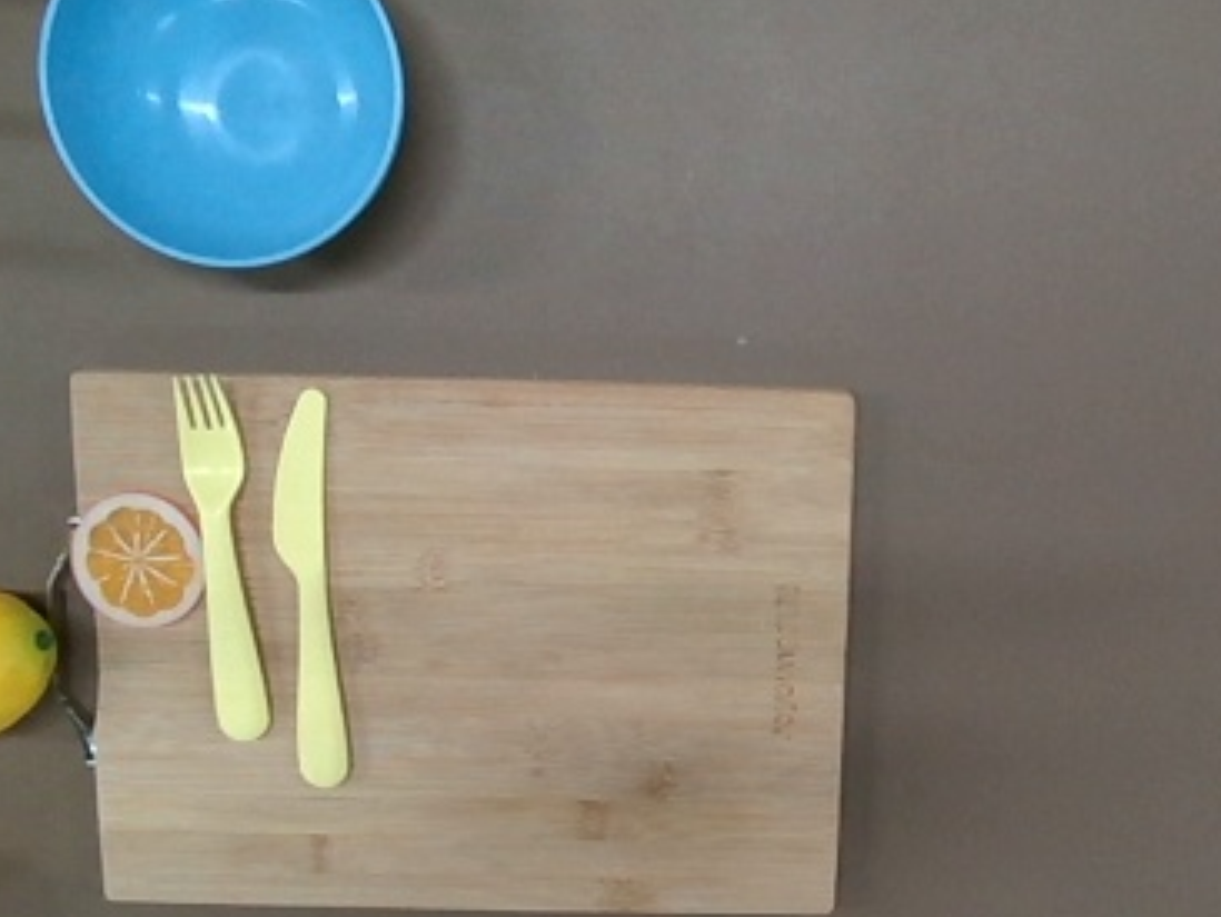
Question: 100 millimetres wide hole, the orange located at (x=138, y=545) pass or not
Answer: yes

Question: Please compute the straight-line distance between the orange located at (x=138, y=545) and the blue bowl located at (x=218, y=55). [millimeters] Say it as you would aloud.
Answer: two hundred six millimetres

